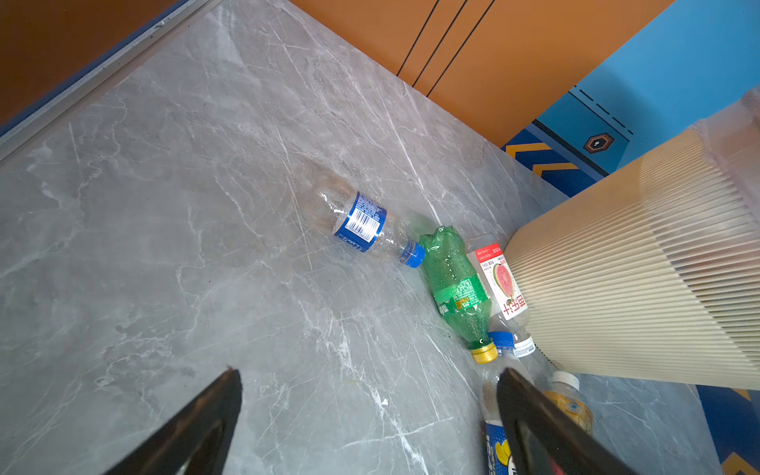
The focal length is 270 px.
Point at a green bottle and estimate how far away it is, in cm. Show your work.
Position in the image: (460, 295)
Opposite edges: (438, 306), (482, 286)
Size in the image = sqrt((482 - 438)^2 + (306 - 286)^2) = 48 px
Actual size ≈ 5.8 cm
Depth = focal length * actual size / size in the image = 270 * 5.8 / 48 = 32.6 cm
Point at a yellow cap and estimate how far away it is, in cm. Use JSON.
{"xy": [484, 355], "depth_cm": 31.6}
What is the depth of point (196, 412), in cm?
7.1
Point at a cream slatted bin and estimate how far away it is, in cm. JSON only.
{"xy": [634, 266], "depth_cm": 27.1}
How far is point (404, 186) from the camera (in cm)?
42.2
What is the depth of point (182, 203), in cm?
27.9
